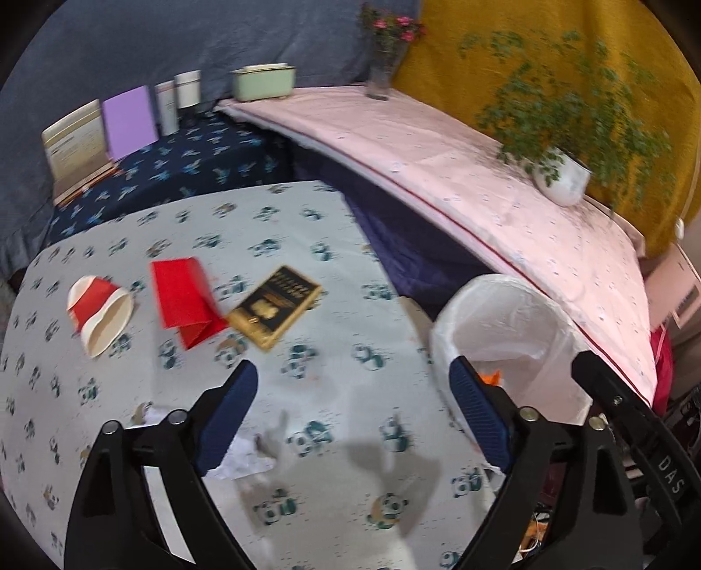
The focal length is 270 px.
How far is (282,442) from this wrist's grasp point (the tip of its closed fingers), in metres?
0.129

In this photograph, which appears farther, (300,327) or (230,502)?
(300,327)

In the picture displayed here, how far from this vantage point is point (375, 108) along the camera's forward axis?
758 millimetres

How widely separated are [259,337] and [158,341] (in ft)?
0.385

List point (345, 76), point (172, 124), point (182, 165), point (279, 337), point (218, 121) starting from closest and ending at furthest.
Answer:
point (279, 337), point (182, 165), point (172, 124), point (218, 121), point (345, 76)

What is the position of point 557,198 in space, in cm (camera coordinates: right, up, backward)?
(53.5, 22.5, -52.6)

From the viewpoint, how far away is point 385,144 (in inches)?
20.95

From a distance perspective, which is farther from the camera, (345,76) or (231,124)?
(345,76)

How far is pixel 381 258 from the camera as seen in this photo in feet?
2.570

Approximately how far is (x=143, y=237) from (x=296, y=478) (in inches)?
14.81

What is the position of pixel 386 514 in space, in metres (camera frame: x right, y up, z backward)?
(0.028, -0.190, -0.161)

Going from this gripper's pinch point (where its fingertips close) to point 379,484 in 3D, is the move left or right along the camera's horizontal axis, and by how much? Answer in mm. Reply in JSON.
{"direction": "right", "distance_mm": 23}

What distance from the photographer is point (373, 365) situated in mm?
250

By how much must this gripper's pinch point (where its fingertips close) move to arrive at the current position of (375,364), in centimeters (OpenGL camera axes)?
(2.3, -4.2, -12.1)

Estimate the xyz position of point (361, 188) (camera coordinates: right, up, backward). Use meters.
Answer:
(0.026, 0.247, -0.663)

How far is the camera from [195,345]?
0.232 meters

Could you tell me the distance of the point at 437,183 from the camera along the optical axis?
414 millimetres

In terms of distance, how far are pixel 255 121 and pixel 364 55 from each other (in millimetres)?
680

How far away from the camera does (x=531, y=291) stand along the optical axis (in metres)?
0.332

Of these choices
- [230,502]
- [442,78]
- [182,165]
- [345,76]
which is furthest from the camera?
[345,76]

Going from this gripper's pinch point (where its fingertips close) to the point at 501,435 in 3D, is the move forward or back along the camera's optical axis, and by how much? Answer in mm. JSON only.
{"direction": "back", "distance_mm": 66}

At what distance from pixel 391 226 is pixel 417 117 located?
43.9 cm

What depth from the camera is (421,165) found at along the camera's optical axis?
18.77 inches

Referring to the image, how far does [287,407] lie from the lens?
0.213 m

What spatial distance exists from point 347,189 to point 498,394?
692mm

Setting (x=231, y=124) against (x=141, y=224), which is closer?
(x=141, y=224)
